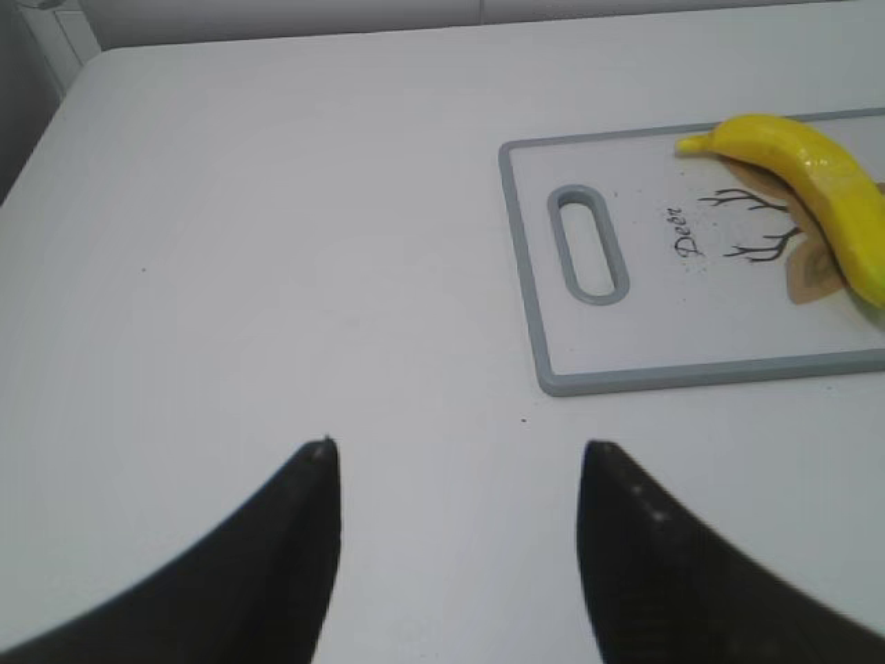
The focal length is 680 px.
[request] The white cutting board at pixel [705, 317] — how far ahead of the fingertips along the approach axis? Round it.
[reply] about 28 cm
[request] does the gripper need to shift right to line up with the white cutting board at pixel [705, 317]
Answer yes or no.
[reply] yes
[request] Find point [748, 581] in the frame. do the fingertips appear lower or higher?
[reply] higher
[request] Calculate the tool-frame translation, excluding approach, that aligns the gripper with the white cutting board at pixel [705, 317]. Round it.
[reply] 15 cm right, then 7 cm down
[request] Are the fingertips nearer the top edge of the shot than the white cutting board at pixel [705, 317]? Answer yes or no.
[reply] no
